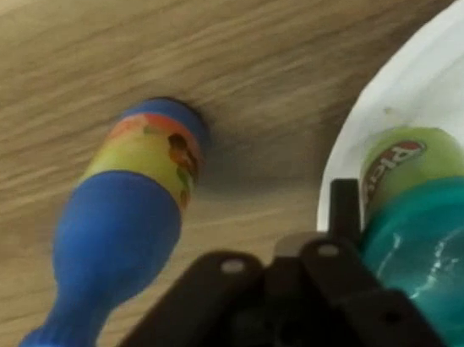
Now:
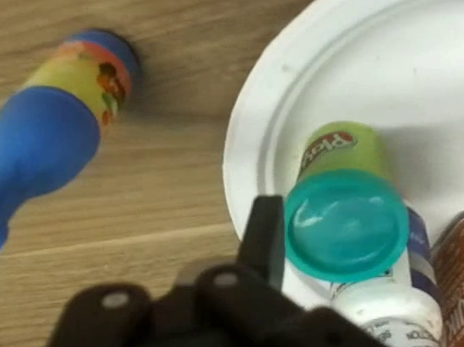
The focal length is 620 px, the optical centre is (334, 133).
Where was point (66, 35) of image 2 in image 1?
[122, 110]
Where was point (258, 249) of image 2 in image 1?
on the gripper
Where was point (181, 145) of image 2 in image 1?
[259, 217]
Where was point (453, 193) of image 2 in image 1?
out of view
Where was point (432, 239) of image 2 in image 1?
out of view
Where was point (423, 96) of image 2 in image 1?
out of view
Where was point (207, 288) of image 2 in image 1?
on the gripper
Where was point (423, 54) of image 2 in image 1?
out of view
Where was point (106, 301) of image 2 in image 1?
on the gripper
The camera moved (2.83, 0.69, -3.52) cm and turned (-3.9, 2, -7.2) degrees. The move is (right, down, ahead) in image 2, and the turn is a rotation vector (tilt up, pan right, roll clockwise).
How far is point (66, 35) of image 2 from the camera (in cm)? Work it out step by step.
In image 1: (122, 110)
Lens distortion: small
With the camera's turn undone = (122, 110) rotated by (3.9, -2, 7.2) degrees = (103, 39)
Parallax in x = 103 - 66 = 37 px
Pixels from centre = 103 - 334 = -231 px
Depth = (focal length · move right - pixels from centre · move ahead) / parallax = (620 · 2.83 - (-231) · (-3.52)) / 37 = (1754.6 - 813.12) / 37 = 941.48 / 37 = 25.4 cm
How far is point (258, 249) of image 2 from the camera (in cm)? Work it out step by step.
In image 1: it moves with the camera, so can't triangulate
Estimated depth ≈ 12.8 cm
